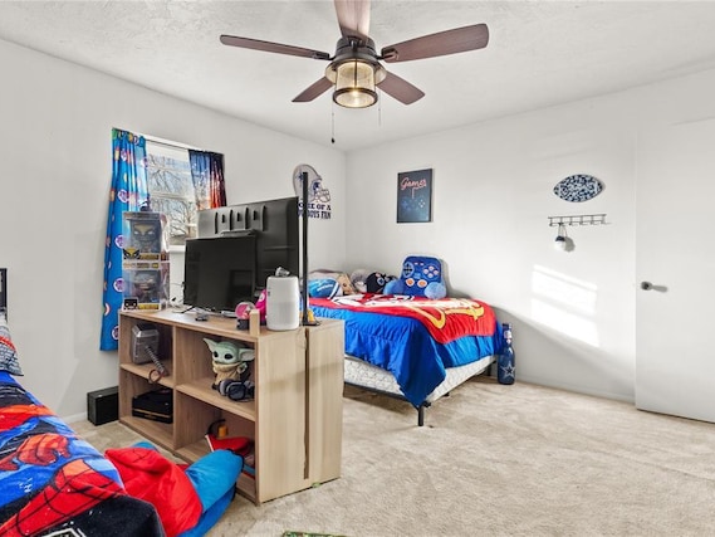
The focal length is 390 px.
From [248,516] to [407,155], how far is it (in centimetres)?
382

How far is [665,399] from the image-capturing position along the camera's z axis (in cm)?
287

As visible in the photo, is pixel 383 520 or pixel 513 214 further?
pixel 513 214

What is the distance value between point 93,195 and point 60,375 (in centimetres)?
129

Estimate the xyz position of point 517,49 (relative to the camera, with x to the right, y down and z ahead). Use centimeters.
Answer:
(103, -141, 252)

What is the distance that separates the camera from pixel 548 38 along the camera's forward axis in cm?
239

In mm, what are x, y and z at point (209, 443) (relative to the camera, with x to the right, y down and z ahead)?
(-818, 966, 2199)

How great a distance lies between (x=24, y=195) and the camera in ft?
8.59

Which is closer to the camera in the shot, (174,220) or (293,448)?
(293,448)

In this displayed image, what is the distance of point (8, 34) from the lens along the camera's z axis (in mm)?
2462

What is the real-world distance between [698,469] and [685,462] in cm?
8

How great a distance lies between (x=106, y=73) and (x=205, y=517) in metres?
3.04

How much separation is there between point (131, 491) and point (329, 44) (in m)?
2.54

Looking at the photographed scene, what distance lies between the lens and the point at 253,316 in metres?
1.81

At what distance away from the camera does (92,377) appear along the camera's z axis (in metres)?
2.93

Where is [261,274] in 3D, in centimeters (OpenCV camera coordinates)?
(-52, 3, 218)

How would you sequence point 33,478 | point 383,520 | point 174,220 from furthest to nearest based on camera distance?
point 174,220 → point 383,520 → point 33,478

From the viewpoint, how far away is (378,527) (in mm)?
1637

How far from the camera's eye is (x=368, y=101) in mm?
2196

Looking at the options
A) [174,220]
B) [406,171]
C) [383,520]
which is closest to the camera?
[383,520]

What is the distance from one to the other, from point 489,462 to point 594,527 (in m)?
0.60

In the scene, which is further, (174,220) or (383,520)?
(174,220)

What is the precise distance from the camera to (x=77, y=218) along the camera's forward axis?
9.36 feet
